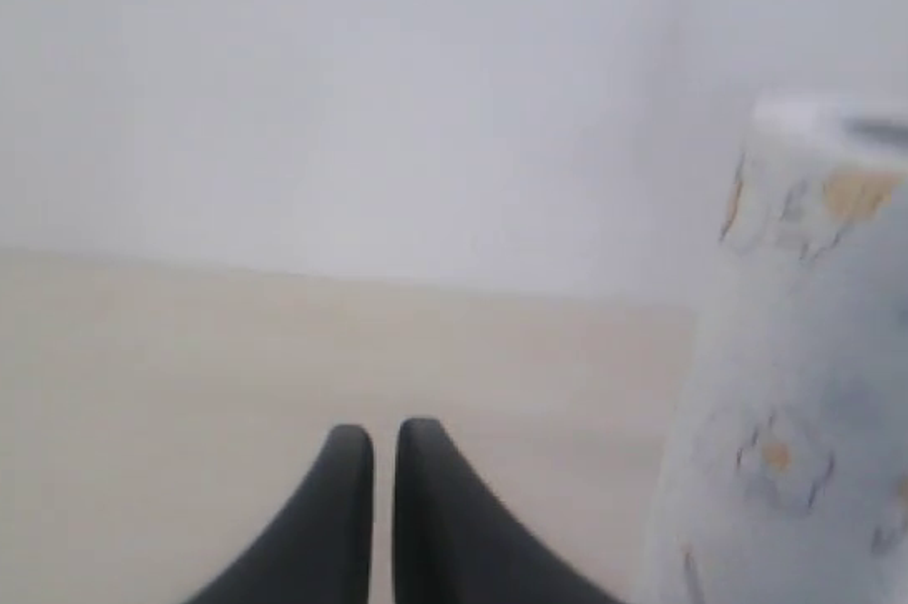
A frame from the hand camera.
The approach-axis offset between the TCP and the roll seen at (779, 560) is 0.080 metres.
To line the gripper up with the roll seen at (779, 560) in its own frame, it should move 0.103 metres right and 0.070 metres down.
